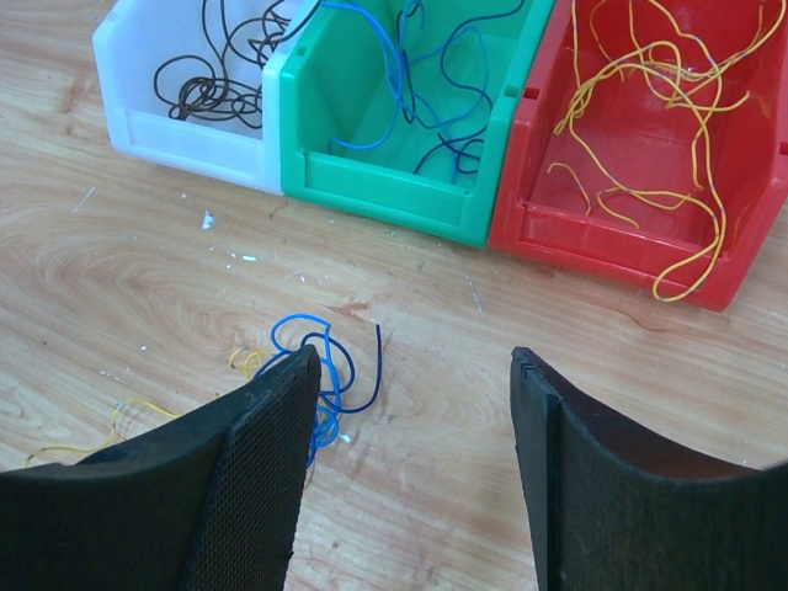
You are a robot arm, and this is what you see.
1. Someone sees this photo reflected in a mirror. Which half, right or left, should they look at to find the part of the white plastic bin at pixel [149, 31]?
right
2. Gust hitting the white plastic bin at pixel [149, 31] on its centre-facing side: would it move right or left in the photo?
left
